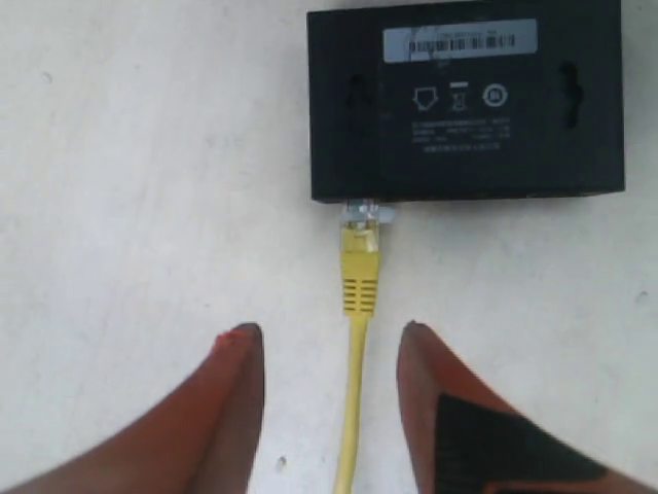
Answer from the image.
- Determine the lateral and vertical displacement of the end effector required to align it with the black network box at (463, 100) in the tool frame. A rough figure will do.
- In the gripper's own frame, pointing the fingers straight at the black network box at (463, 100) calls for a shift of 3 centimeters right and 6 centimeters up.
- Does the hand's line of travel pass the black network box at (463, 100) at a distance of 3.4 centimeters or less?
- no
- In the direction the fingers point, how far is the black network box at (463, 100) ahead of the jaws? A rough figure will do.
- The gripper's remaining advance to be level with the black network box at (463, 100) is 4 centimeters.
